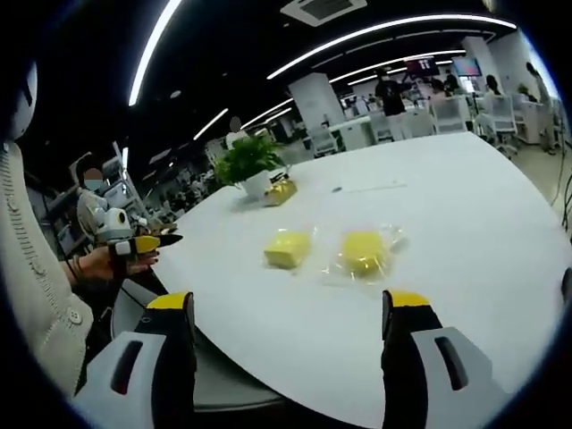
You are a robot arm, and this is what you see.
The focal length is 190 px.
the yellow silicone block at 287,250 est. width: 10.2 cm
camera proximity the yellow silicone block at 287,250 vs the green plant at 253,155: The yellow silicone block
